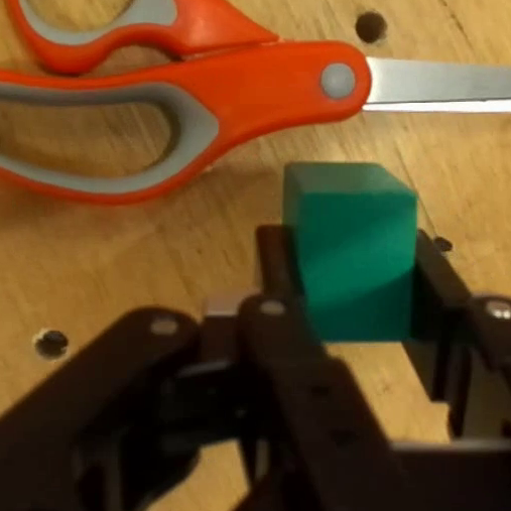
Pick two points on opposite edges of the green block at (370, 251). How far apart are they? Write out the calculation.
True size ≈ 2.5 cm
Opposite edges: (295, 251), (414, 251)
Size in pixels = 414 - 295 = 119 px
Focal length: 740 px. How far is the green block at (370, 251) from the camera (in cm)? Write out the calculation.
Distance = focal length * true size / size in pixels = 740 * 2.5 / 119 = 15.5 cm
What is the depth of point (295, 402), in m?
0.094
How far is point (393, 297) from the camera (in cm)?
15.4
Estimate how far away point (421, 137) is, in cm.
22.3
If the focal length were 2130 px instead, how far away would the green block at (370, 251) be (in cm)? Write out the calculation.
Distance = focal length * true size / size in pixels = 2130 * 2.5 / 119 = 44.7 cm
